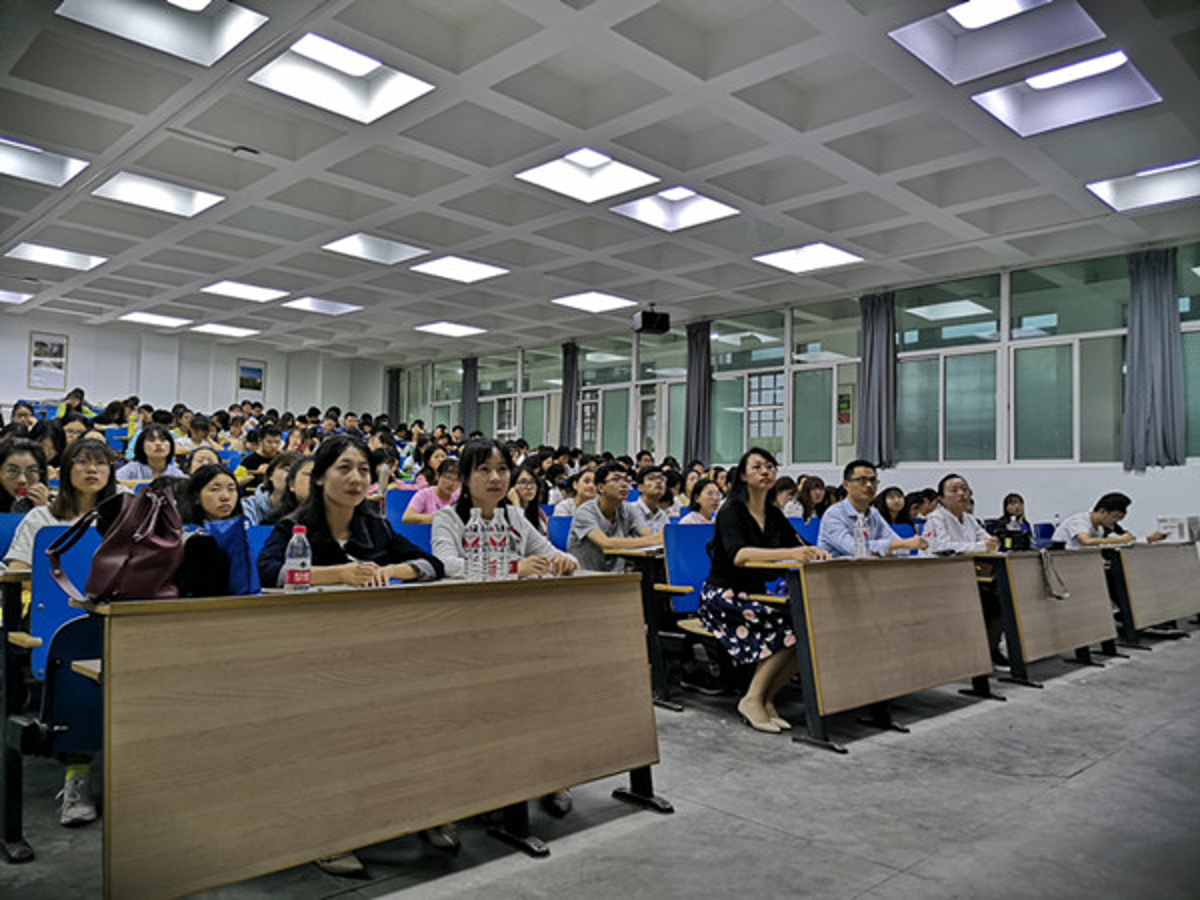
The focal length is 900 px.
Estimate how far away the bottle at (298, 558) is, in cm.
224.8
